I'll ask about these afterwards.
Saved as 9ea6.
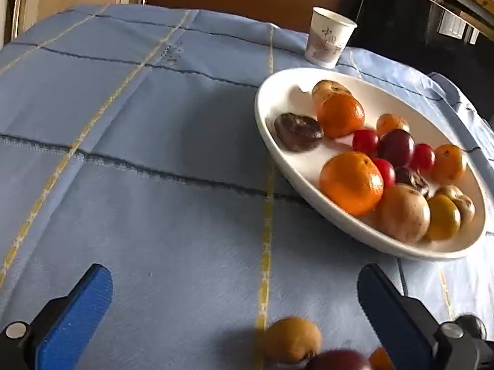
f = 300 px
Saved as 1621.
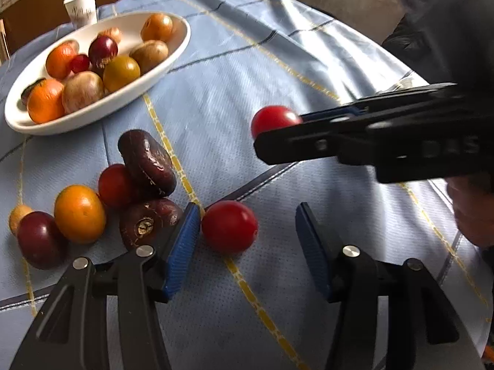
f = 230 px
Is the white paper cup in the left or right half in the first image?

Right

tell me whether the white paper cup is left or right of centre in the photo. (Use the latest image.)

Left

